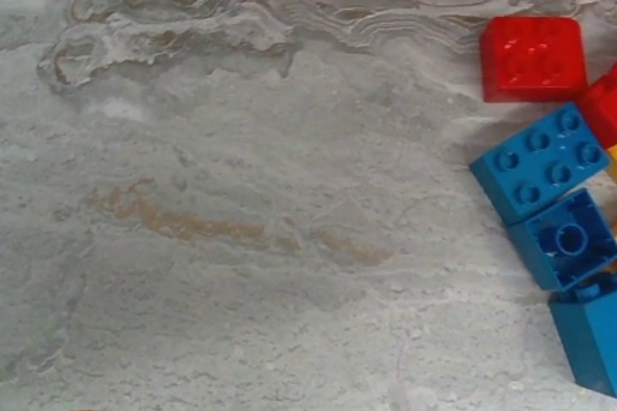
Hey, in this wrist-cam shot, is the blue brick seen at (555, 154) down or up from the red lego seen at (532, 55)? down
To be placed on the blue lego seen at (612, 322), does the red lego seen at (532, 55) have to go down or up in the frame? down
Is the red lego seen at (532, 55) under 2cm across? (yes/no) no
